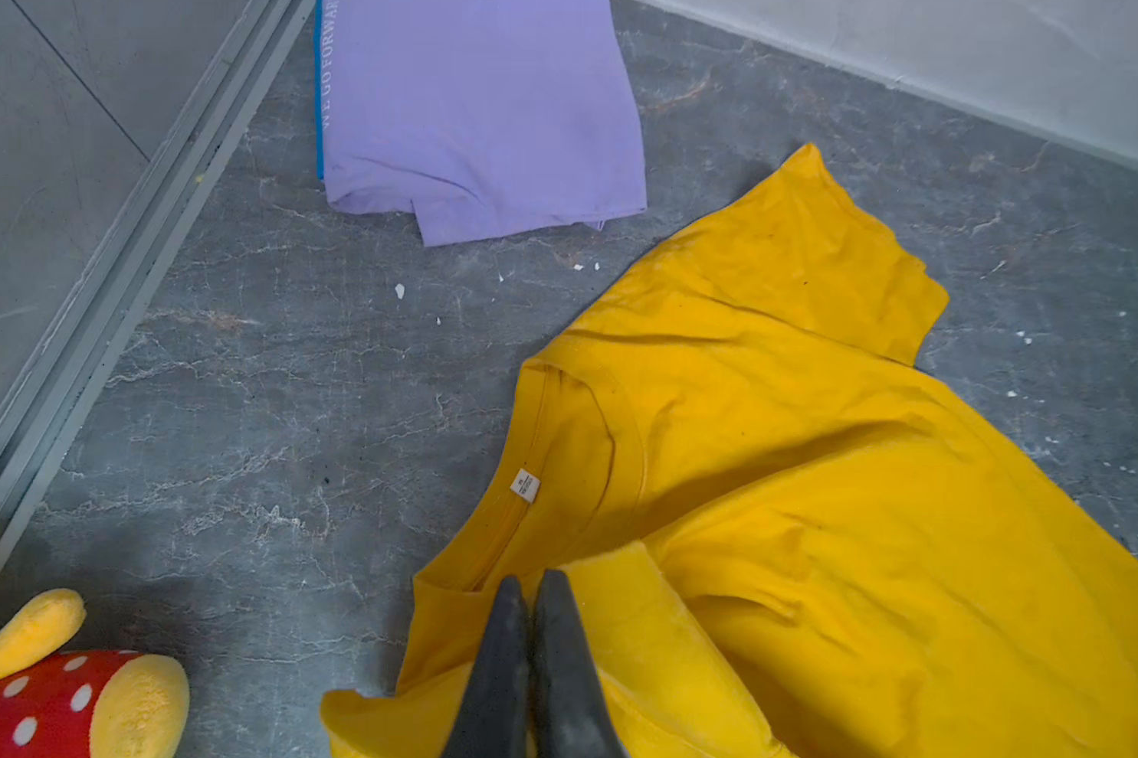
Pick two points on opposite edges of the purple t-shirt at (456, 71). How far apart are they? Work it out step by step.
True size: about 22.1 cm
Opposite edges: (318, 82), (622, 60)
Apparent size = sqrt((622 - 318)^2 + (82 - 60)^2) = 305 px
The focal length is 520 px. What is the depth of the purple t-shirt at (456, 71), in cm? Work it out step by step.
Depth = focal length * true size / apparent size = 520 * 22.1 / 305 = 37.7 cm
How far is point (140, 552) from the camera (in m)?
0.289
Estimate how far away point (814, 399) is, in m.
0.358
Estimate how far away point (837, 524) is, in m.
0.324
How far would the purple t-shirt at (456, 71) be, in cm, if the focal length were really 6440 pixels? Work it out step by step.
Depth = focal length * true size / apparent size = 6440 * 22.1 / 305 = 466.6 cm
